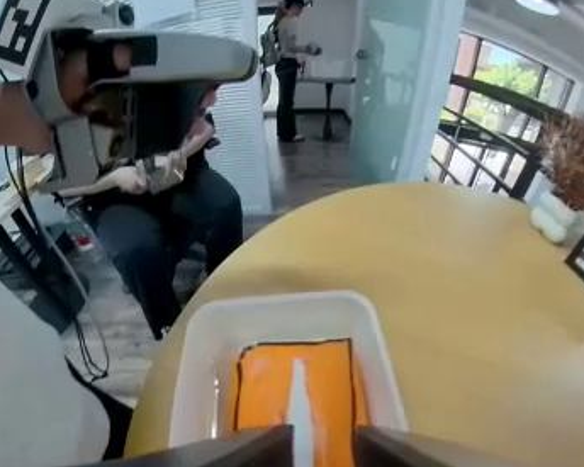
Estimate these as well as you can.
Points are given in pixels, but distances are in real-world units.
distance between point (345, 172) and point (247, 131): 114 cm.
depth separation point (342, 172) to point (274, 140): 75 cm.
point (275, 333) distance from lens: 24 cm.
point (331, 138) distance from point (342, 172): 96 cm.
